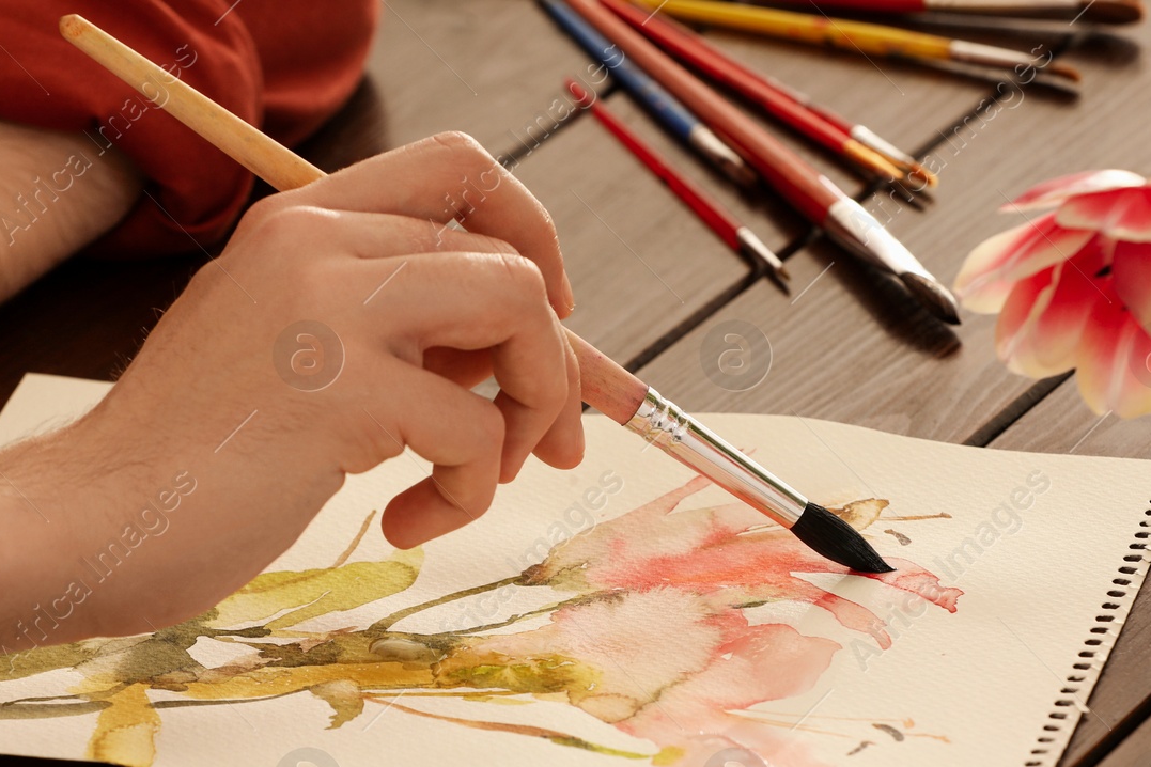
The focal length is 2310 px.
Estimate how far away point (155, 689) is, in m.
0.57
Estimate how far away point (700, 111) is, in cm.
71.4
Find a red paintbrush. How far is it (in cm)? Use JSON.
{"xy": [687, 190], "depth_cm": 69.4}
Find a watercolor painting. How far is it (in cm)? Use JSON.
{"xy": [616, 643], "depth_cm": 56.9}
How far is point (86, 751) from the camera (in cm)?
54.6
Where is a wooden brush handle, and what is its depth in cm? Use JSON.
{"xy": [296, 174], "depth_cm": 57.7}
